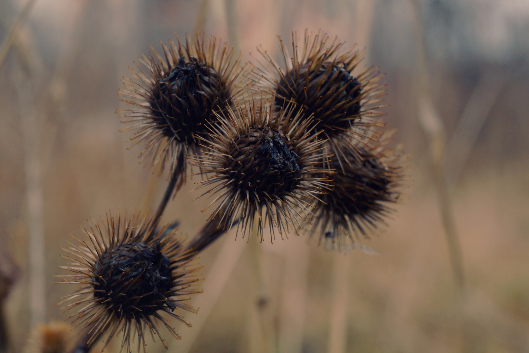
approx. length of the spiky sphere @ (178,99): 1.2 inches.
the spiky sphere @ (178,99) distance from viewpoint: 3.2 inches.
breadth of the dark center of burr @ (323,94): 0.7 inches.
